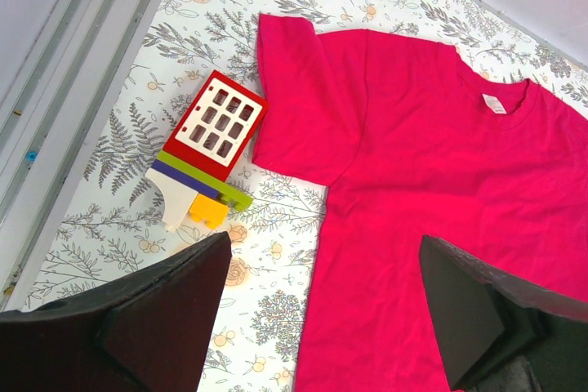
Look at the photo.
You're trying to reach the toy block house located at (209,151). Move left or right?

I'm going with left.

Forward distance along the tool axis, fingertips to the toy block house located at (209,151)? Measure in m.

Roughly 0.167m.

